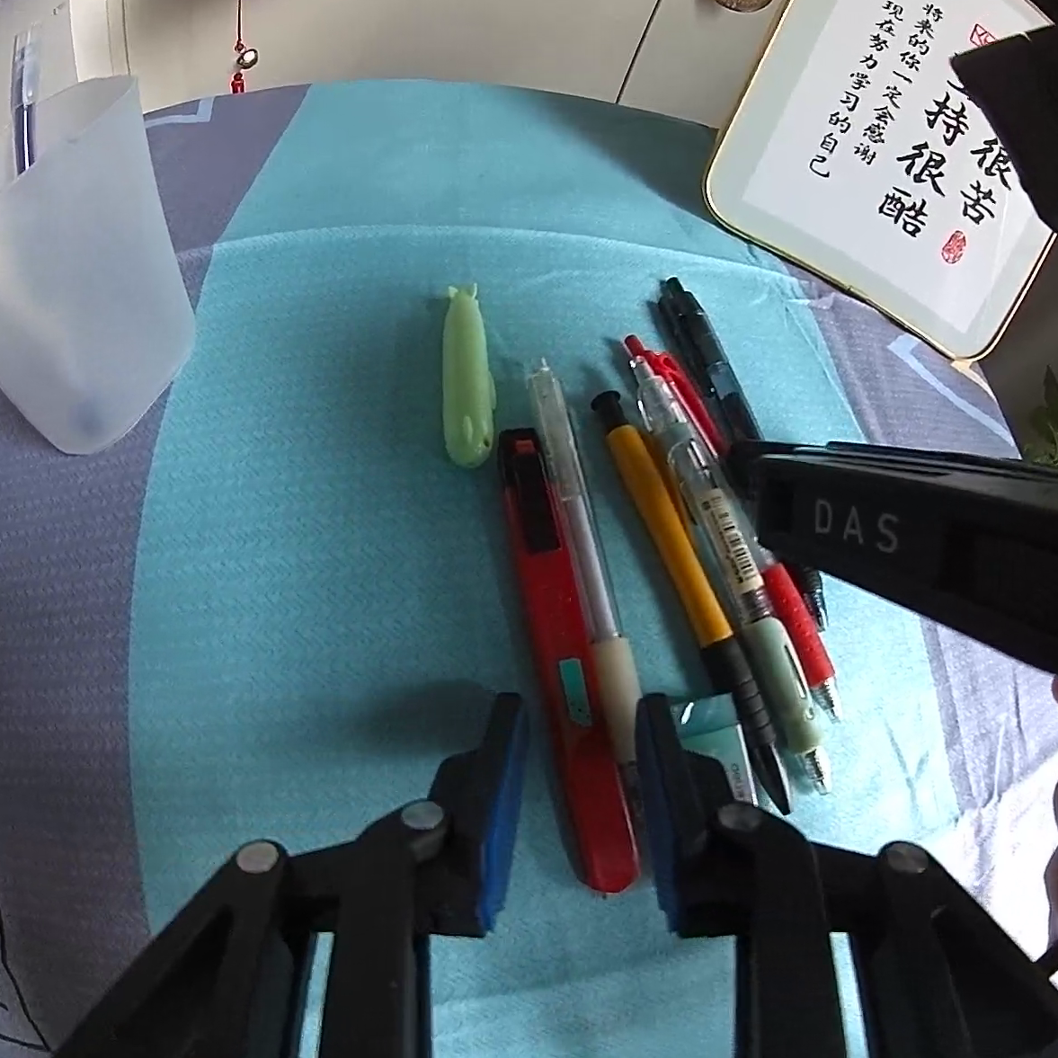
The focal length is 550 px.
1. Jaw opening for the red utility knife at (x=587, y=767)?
0.6 in.
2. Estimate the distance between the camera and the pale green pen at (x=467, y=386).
5.7 in.
